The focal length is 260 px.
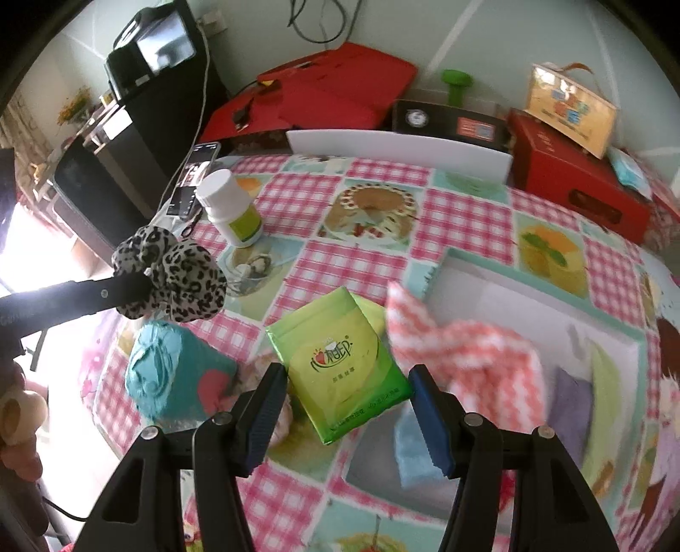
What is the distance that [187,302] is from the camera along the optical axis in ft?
0.424

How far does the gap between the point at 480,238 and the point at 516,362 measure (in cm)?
17.2

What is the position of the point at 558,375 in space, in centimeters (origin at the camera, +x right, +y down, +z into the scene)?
(20.7, 7.4, 18.2)

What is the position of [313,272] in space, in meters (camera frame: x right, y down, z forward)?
(-0.036, -0.030, 0.292)

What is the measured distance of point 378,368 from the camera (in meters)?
0.109

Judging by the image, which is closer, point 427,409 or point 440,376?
point 427,409

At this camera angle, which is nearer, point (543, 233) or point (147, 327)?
point (147, 327)

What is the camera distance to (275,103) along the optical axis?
0.447 meters

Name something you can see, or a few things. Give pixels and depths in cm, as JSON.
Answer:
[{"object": "shallow box", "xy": [561, 319], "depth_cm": 21.0}, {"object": "green tissue pack", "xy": [340, 361], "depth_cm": 11.2}, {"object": "teal plush", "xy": [170, 365], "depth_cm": 16.6}, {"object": "pink checked cloth", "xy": [468, 353], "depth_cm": 17.3}]

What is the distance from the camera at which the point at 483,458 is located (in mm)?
56

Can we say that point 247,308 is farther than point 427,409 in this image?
Yes

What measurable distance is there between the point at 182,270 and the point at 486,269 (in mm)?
260

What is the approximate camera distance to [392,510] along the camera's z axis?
0.538 feet

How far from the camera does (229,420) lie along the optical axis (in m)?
0.074

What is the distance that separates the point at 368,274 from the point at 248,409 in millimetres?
216

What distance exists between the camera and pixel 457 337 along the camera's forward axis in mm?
174

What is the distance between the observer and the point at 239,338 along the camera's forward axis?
266 millimetres

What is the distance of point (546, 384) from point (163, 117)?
0.900 meters
